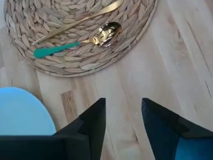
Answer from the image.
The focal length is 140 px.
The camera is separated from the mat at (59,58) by 309 millimetres.
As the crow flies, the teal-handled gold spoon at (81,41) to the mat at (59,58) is 59 millimetres.
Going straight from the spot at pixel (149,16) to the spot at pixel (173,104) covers 167 millimetres.
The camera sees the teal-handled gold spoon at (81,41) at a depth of 297 millimetres.
